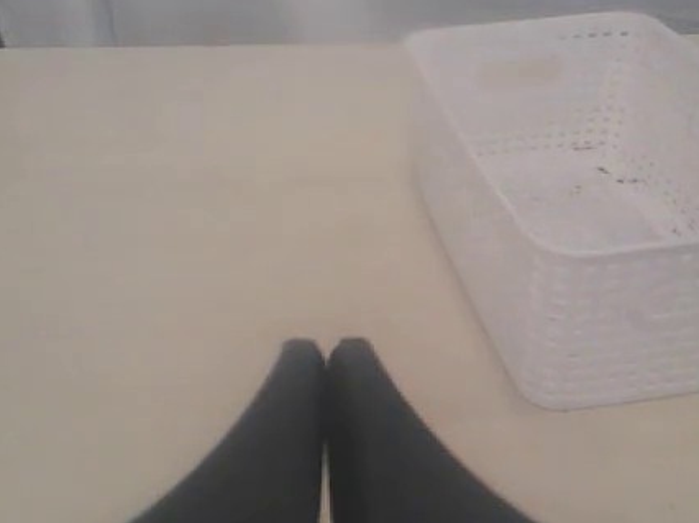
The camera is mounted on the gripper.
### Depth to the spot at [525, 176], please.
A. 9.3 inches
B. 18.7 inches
B

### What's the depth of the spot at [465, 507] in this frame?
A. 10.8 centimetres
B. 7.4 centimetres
B

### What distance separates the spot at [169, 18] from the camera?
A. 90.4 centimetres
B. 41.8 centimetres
A

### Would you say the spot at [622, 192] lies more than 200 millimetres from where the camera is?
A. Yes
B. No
A

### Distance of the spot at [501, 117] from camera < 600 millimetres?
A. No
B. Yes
B

